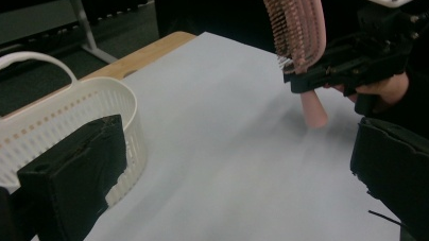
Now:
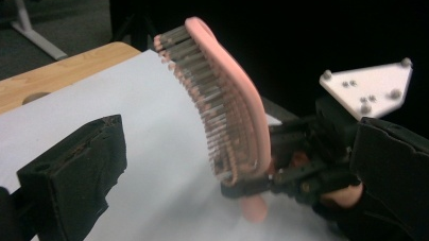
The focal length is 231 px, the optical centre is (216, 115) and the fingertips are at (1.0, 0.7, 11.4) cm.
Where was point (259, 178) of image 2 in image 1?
[319, 71]
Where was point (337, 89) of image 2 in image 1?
out of view
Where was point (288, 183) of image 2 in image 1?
[341, 73]
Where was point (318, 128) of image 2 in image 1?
[364, 34]
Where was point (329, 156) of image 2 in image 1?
[373, 51]
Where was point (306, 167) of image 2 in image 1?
[355, 61]
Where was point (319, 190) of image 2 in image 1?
[367, 74]
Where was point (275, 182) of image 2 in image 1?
[331, 73]
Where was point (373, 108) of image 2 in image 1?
out of view
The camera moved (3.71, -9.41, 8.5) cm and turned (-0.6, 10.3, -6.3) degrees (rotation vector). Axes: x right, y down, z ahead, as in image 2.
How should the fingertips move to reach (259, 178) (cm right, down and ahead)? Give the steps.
In image 1: (319, 71)
Lens distortion: small
With the camera's turn undone = (319, 71) rotated by (0.6, -10.3, 6.3) degrees = (277, 80)
Parallax in y = 80 - 178 = -98 px
Pixels from centre = 80 - 115 = -35 px
Depth = (focal length · move down - pixels from centre · move ahead) / parallax = (231 · (-9.41) - (-35) · 8.5) / (-98) = (-2173.71 - (-297.5)) / (-98) = -1876.21 / (-98) = 19.1 cm
Right of the camera = (x - centre x) · depth / focal length = (259 - 216) · 19.1 / 231 = 3.6 cm
Down from the camera = (y - centre y) · depth / focal length = (178 - 115) · 19.1 / 231 = 5.2 cm
Offset = (right, down, depth) - fingertips = (3.6, 5.2, 19.1) - (1.0, 0.7, 11.4) = (2.6, 4.5, 7.7) cm
Would the fingertips close on that exact spot? no
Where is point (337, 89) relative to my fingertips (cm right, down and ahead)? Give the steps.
In image 1: out of view, so can't triangulate
Depth by eye ≈ 18.2 cm
Right of the camera = (x - centre x) · depth / focal length = (337 - 216) · 18.2 / 231 = 9.5 cm
Down from the camera = (y - centre y) · depth / focal length = (89 - 115) · 18.2 / 231 = -2.0 cm
Offset = (right, down, depth) - fingertips = (9.5, -2.0, 18.2) - (1.0, 0.7, 11.4) = (8.5, -2.7, 6.8) cm
Would the fingertips close on that exact spot? no
